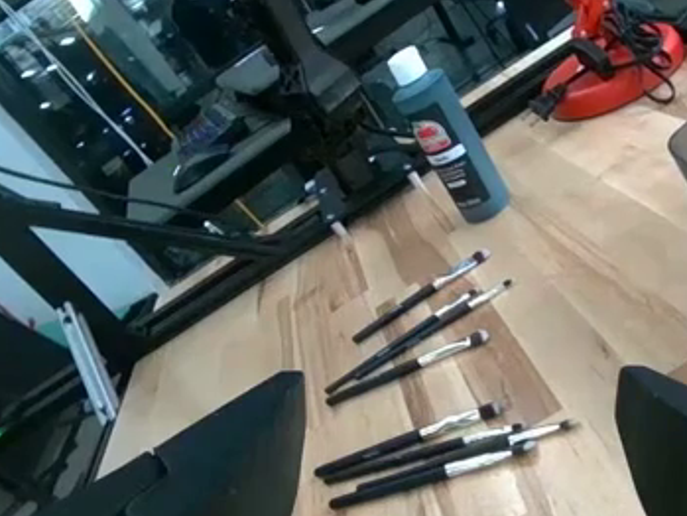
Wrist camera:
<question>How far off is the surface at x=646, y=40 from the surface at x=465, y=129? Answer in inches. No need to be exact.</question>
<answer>The distance is about 8 inches.</answer>
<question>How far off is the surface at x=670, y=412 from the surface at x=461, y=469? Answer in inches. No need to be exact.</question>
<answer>The distance is about 11 inches.</answer>
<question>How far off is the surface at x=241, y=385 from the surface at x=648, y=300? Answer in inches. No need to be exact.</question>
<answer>The distance is about 15 inches.</answer>
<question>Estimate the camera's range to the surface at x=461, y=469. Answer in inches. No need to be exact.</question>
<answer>Somewhere near 14 inches.</answer>
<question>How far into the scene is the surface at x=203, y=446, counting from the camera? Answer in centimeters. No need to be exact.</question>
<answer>Estimated at 8 centimeters.</answer>
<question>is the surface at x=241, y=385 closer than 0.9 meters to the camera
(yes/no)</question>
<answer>yes</answer>
